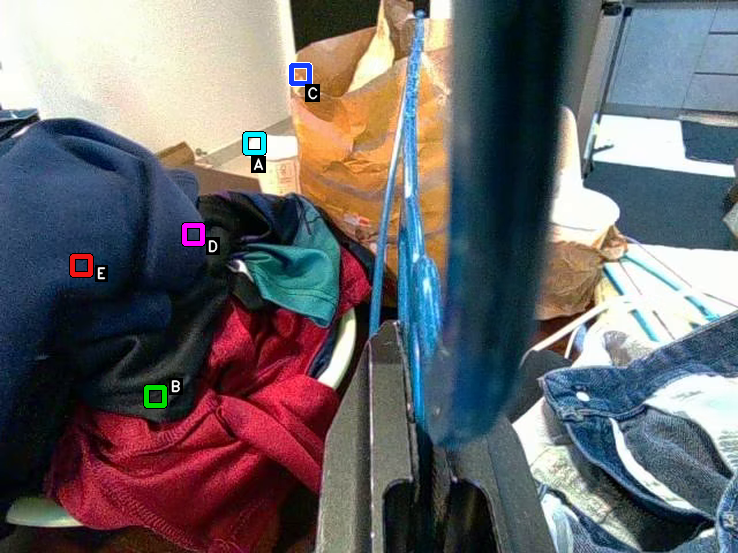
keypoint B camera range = 27.9 centimetres
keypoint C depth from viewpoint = 43.8 centimetres
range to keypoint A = 65.6 centimetres
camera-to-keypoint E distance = 24.0 centimetres
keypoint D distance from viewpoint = 30.4 centimetres
